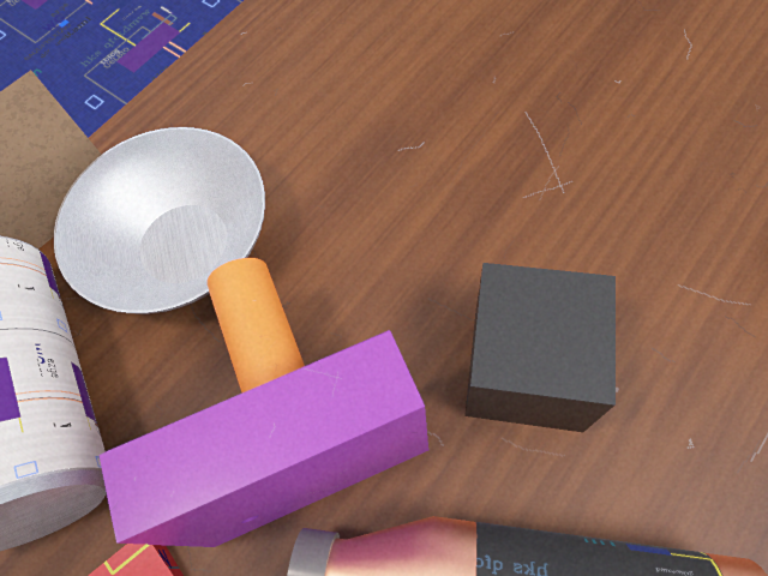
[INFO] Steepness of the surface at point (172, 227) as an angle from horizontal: 0 degrees
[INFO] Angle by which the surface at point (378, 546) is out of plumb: 43 degrees
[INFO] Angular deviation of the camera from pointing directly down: 25 degrees
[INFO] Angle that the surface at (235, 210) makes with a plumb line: 51 degrees
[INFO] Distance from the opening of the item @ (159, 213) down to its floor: 30 mm
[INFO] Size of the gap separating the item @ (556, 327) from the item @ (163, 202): 104 mm
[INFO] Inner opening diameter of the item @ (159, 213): 101 mm
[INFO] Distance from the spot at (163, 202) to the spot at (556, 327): 216 mm
